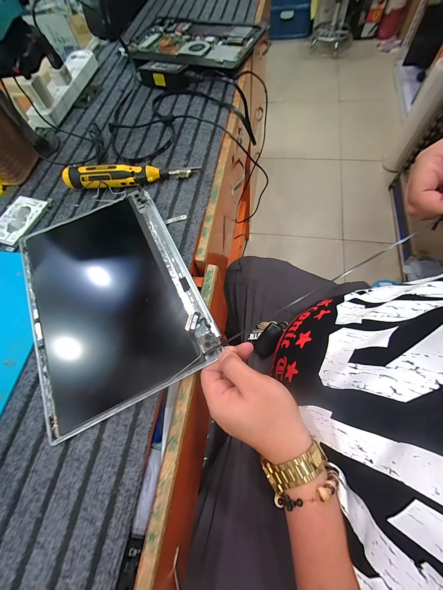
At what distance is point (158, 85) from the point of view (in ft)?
1.74

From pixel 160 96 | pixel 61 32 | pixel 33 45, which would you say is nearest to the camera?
pixel 33 45

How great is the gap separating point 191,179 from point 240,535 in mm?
581

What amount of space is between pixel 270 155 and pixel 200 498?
158.9 centimetres

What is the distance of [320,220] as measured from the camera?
1252 mm

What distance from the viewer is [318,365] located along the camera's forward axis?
0.30 meters

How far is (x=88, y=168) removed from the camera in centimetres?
39.6

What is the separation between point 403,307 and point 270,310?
280mm

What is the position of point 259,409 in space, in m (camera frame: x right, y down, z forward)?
(0.037, 0.112, 0.231)

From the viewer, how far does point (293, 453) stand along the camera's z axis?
224mm

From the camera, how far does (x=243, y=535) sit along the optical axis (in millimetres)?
358

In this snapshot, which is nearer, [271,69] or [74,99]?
[74,99]

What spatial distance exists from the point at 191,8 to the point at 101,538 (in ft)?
3.77

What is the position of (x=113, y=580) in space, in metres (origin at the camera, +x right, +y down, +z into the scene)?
(-0.101, 0.268, 0.221)

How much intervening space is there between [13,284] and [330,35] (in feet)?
8.11

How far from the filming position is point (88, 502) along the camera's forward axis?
0.802 ft

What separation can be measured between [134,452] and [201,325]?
0.517 feet

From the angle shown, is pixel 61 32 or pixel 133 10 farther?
pixel 61 32

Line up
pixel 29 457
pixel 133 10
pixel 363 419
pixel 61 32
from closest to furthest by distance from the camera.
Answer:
pixel 363 419 < pixel 29 457 < pixel 133 10 < pixel 61 32

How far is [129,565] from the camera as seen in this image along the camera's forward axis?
331 millimetres

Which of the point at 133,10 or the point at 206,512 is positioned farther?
the point at 133,10

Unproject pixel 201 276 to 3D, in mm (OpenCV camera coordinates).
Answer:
(-32, -29, 373)

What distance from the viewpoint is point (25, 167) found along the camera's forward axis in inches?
17.66
